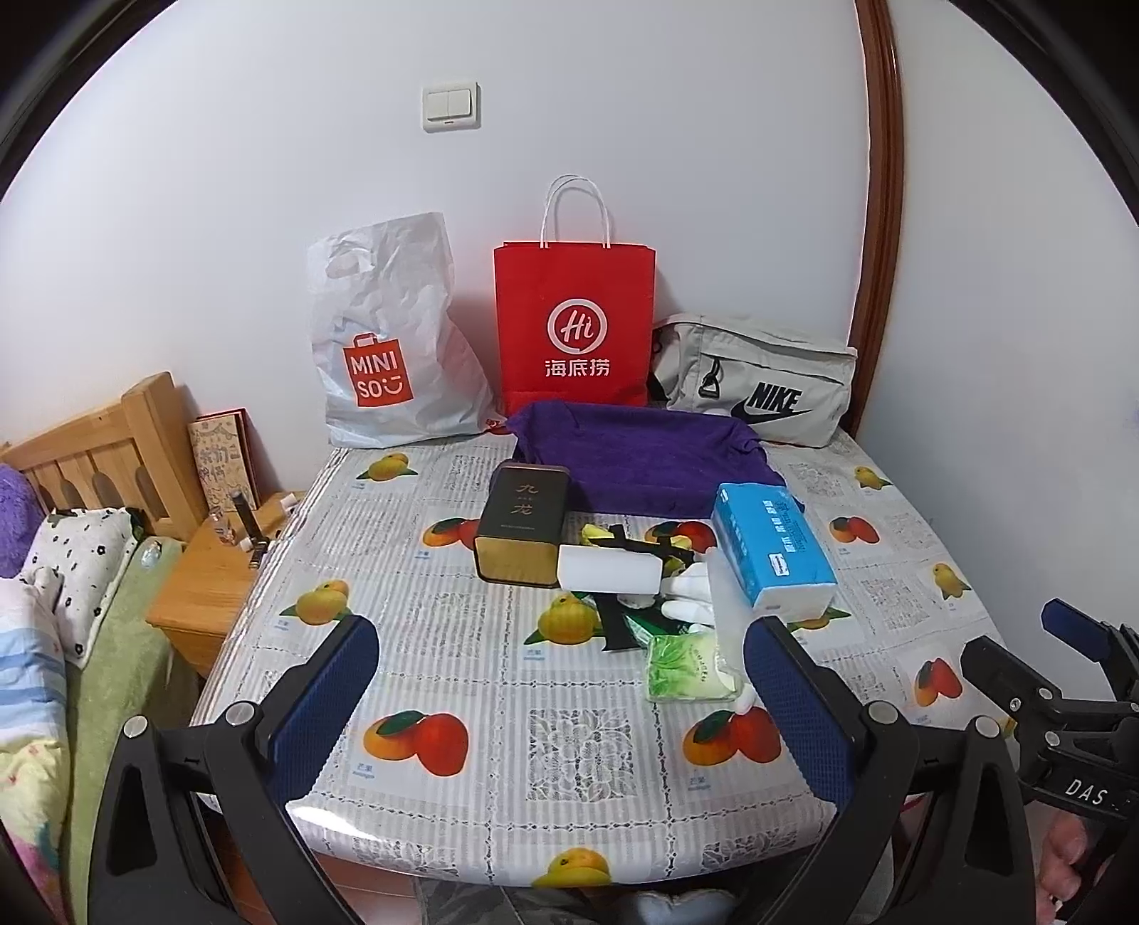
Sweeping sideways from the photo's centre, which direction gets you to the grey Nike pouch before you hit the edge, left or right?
right

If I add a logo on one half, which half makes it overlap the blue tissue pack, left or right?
right

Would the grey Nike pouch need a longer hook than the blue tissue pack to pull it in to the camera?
yes

